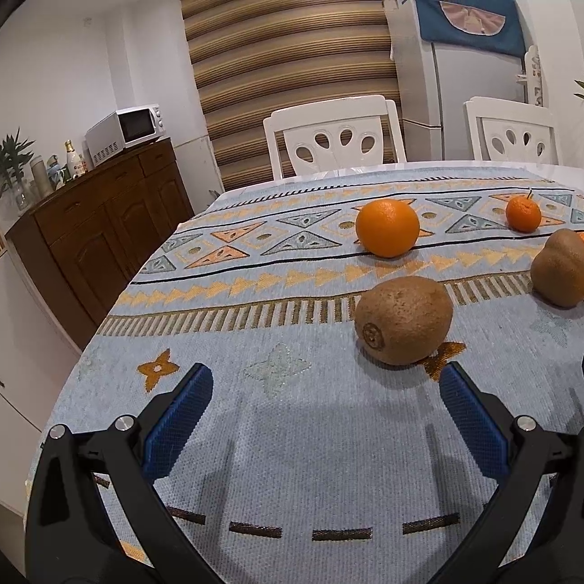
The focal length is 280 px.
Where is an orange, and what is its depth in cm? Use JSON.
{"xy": [387, 228], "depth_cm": 23.1}
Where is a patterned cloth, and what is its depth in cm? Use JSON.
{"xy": [279, 449], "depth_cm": 12.9}
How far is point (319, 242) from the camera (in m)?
0.30
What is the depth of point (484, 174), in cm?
43.2
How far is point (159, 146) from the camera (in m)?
1.32
